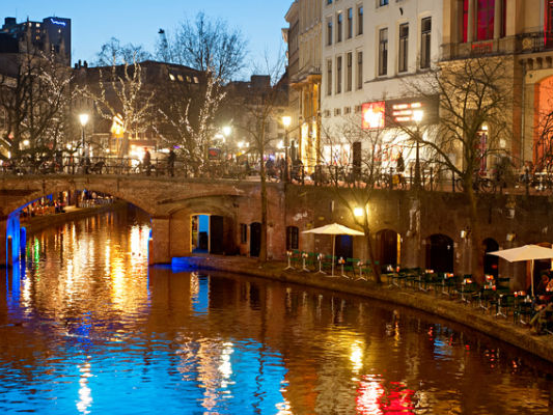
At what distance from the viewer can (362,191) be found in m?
43.8

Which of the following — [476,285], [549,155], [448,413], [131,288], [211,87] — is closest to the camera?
[448,413]

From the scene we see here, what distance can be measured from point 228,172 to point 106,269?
9216 millimetres

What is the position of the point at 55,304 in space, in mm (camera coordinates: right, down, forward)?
(-10048, 4411, 40950)

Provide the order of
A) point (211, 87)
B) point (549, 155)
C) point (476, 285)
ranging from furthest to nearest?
1. point (211, 87)
2. point (476, 285)
3. point (549, 155)

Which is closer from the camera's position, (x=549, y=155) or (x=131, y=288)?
(x=549, y=155)

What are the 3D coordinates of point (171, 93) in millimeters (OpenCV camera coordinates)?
(-8142, -8829, 69865)

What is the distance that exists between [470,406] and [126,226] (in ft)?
188

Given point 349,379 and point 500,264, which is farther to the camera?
point 500,264

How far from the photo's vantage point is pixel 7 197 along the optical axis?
54126 millimetres

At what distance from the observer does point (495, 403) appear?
25061 mm

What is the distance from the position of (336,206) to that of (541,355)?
21.4 metres

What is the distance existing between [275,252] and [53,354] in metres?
21.9

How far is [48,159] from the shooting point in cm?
5666

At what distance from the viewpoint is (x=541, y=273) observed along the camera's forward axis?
118 feet

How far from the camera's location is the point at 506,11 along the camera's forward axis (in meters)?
45.1

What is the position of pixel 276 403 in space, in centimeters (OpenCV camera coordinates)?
(0, 561, 2577)

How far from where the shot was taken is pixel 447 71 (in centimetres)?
4676

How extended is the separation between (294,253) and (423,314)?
14.2 m

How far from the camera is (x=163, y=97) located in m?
73.9

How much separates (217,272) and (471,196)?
1956 centimetres

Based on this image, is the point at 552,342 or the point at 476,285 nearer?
the point at 552,342

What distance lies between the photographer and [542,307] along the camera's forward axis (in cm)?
2892
